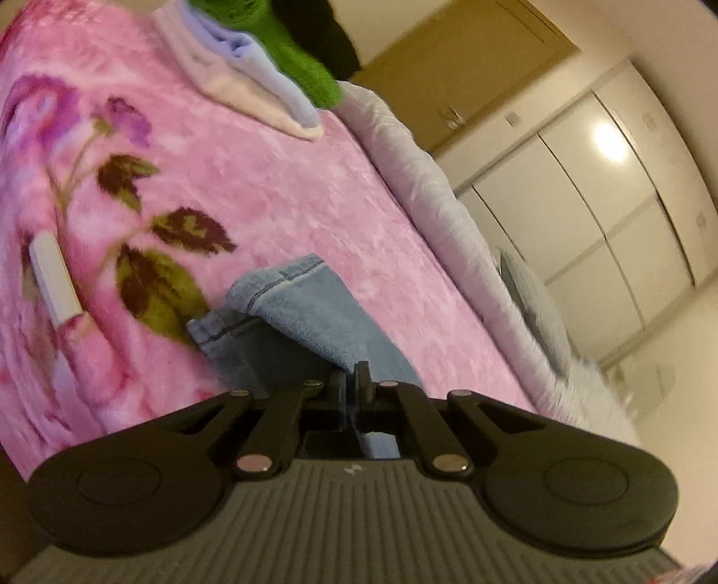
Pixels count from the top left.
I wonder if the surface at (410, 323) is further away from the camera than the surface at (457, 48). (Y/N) N.
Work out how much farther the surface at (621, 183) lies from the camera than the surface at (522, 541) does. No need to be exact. 5 ft.
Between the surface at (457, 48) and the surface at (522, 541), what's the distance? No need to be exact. 8 ft.
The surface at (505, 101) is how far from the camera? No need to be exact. 6 ft.
